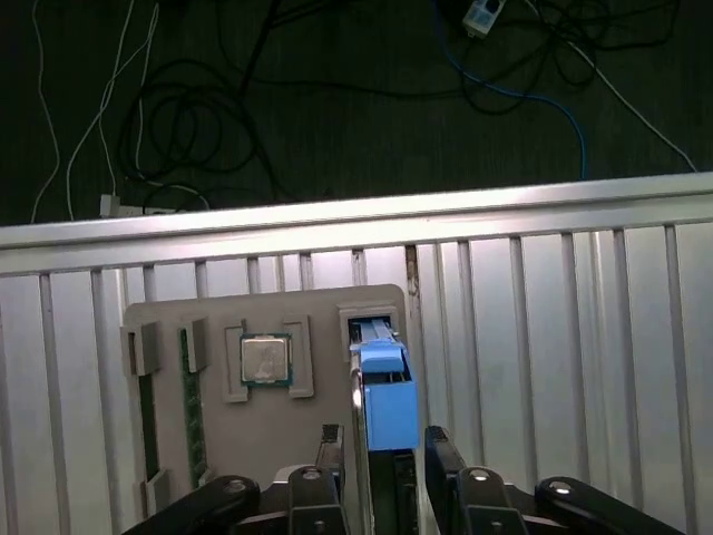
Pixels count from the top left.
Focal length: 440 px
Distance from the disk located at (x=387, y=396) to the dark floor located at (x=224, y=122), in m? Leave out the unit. 1.161
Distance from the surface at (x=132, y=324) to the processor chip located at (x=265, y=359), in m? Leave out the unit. 0.096
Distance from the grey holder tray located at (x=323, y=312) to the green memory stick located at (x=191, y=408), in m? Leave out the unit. 0.114
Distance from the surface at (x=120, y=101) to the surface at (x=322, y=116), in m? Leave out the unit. 0.553
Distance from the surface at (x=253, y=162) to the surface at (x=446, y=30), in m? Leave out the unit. 0.626
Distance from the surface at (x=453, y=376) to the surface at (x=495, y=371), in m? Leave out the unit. 0.032
